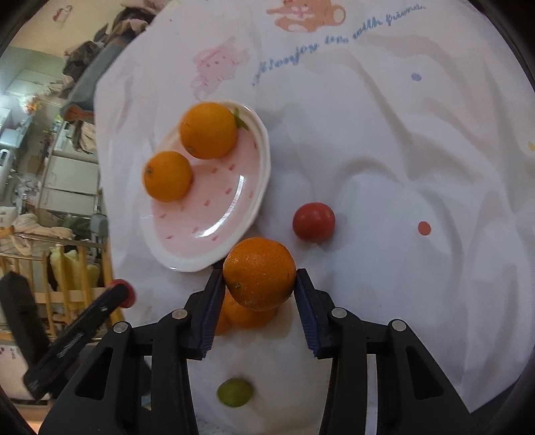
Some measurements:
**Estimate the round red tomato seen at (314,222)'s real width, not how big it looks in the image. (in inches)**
Something like 1.2 in.

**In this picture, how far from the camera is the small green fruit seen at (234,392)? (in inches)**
The depth is 5.4 in.

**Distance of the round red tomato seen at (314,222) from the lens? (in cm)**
Depth: 13.5 cm.

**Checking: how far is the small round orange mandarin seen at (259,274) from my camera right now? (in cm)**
It's roughly 10.1 cm from the lens.

